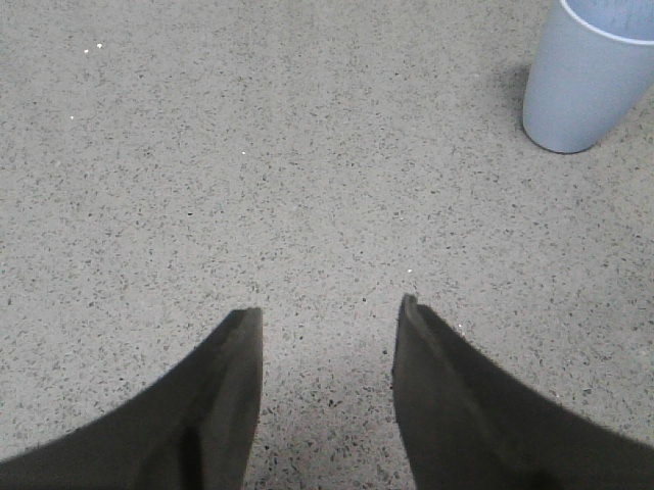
Query: Looking at this photo, what's the depth of pixel (132, 294) in centimeters? Answer in a sentence.
Result: Relative to the camera, pixel (132, 294) sits at a depth of 30.2 centimeters.
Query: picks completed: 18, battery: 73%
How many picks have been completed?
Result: 18 picks
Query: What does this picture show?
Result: It shows a gripper's two dark fingers over a speckled grey surface, with a pale blue cup near the top right corner.
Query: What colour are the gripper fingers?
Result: Dark grey or black
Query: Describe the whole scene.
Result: A speckled grey surface fills most of the view, with a light blue cup partly cut off at the top right. Two dark gripper fingers reach in from the bottom edge. The space between the fingers is empty.
Query: I want to know how far the blue cup near (588, 77) is from the camera. Use centimeters. Answer in a sentence.
Result: Looking through the camera, the blue cup near (588, 77) is about 29.1 centimeters away.
